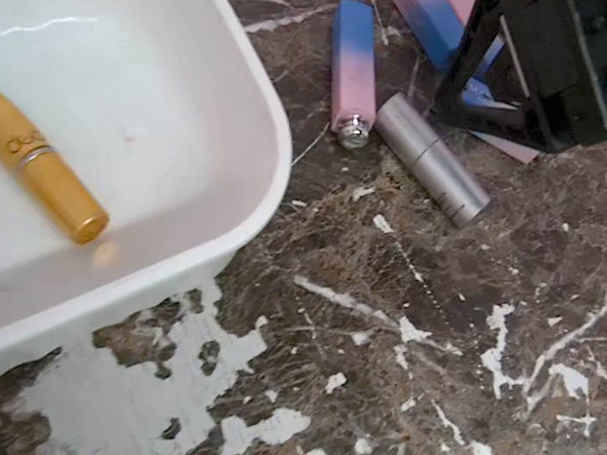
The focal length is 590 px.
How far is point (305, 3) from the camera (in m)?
0.34
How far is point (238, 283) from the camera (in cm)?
27.4
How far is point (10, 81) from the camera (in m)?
0.26
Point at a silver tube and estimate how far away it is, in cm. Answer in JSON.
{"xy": [455, 190], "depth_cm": 31.4}
